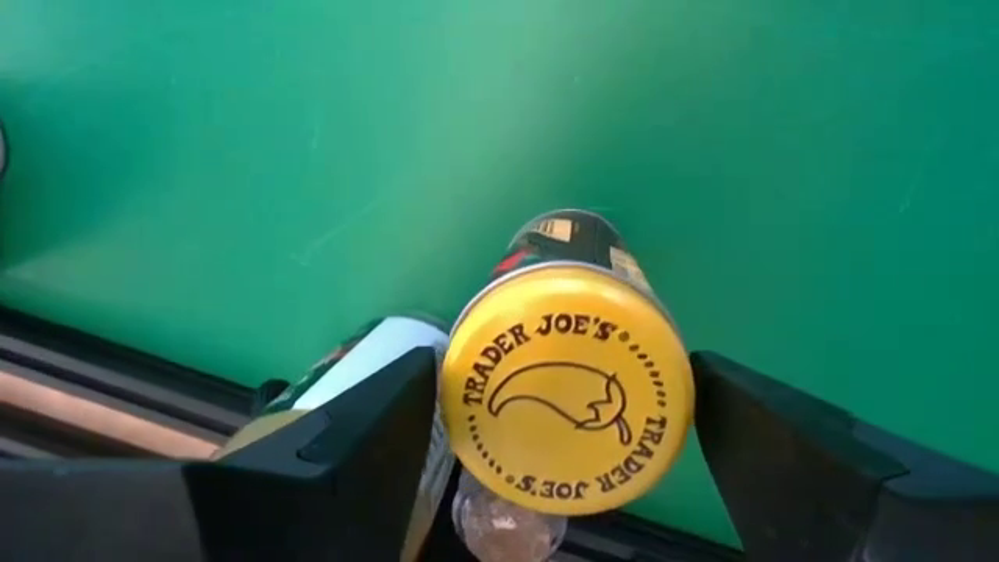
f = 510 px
1. Taking x as the pixel column, increasing rightward, which object would argmin over x return: the yellow cap at (565, 408) or the raised black rail at (94, 367)?
the raised black rail
2. Of the statements the raised black rail at (94, 367) is nearer or the yellow cap at (565, 408) is nearer, regarding closeness to the lens, which one is an error?
the raised black rail is nearer
3. To touch the raised black rail at (94, 367) and then the yellow cap at (565, 408), should the gripper travel to the right or left?
right
